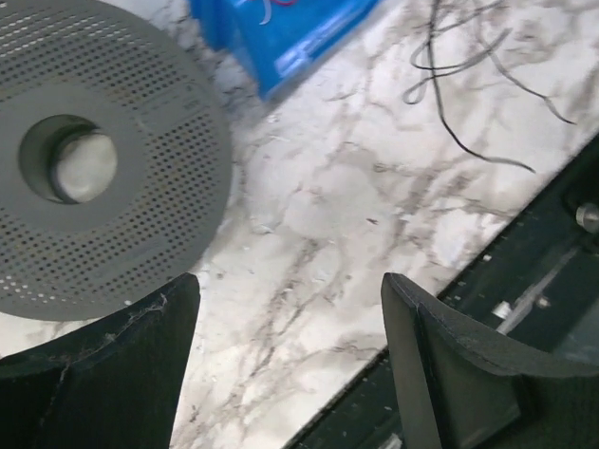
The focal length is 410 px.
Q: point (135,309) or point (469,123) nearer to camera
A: point (135,309)
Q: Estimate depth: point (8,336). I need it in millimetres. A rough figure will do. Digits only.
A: 310
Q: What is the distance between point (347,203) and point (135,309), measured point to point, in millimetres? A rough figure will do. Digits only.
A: 269
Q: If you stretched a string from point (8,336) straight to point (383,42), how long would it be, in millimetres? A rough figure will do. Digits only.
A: 384
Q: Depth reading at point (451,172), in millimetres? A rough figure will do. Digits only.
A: 375
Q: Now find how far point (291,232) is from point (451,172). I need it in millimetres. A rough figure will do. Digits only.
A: 159
